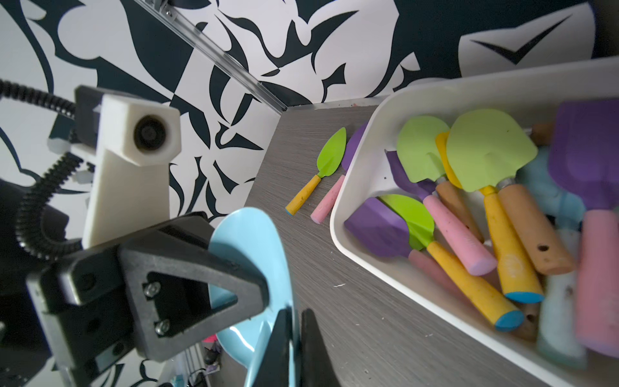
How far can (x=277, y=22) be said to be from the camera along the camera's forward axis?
1.400 feet

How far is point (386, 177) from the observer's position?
0.35 metres

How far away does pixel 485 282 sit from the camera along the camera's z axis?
212 millimetres

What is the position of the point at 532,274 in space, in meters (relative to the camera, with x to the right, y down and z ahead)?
(0.202, 0.063, 0.186)

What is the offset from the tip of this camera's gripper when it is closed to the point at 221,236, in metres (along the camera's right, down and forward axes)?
(-0.040, -0.030, 0.018)

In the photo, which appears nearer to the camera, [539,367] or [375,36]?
[539,367]

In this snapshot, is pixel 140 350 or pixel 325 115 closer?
pixel 140 350

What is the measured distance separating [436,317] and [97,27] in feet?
2.58

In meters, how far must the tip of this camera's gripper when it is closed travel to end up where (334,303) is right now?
0.31

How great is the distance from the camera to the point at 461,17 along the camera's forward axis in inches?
10.86

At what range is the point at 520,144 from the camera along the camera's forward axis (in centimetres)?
22.1

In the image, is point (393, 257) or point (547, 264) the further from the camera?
point (393, 257)

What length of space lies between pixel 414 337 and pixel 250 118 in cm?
66.7

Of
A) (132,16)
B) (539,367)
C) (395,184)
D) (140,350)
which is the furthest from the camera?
(132,16)

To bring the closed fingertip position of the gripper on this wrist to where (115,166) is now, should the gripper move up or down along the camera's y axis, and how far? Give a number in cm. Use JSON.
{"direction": "up", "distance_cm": 6.5}

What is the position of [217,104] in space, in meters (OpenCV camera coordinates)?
(-0.240, -0.251, 0.645)

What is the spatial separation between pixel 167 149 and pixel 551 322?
1.011 feet

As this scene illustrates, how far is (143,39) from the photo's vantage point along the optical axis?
0.51m

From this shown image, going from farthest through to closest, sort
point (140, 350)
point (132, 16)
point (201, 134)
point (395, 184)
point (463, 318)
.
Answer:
point (201, 134) → point (132, 16) → point (395, 184) → point (463, 318) → point (140, 350)

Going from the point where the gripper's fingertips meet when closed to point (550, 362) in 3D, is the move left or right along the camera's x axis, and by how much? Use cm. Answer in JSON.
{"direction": "right", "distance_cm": 19.6}

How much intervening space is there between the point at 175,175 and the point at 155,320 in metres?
0.60

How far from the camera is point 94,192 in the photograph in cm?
10.8

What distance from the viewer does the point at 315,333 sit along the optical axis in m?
0.08

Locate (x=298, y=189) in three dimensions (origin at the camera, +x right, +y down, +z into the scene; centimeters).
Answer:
(0.0, -1.3, 54.8)

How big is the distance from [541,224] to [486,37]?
236 millimetres

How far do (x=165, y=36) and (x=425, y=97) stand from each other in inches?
23.90

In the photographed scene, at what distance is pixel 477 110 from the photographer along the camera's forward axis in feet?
0.84
